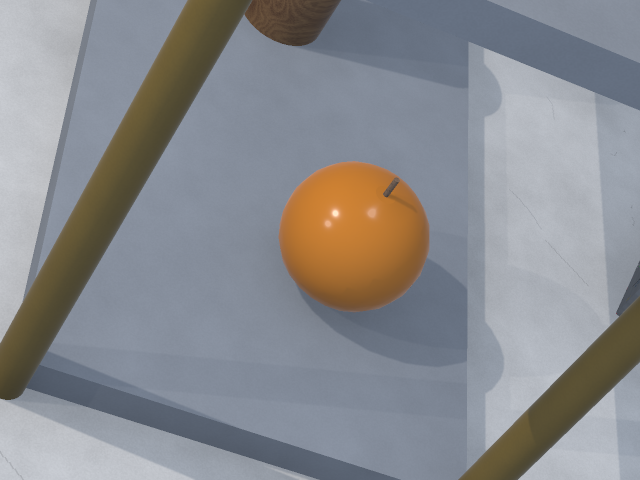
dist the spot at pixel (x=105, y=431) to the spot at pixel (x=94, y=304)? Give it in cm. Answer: approx. 5.1 centimetres
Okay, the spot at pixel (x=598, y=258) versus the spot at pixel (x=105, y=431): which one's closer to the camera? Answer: the spot at pixel (x=105, y=431)
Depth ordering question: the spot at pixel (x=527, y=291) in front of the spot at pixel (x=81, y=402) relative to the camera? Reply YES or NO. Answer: NO
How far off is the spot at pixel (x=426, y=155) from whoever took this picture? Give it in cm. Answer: approx. 82.1 centimetres
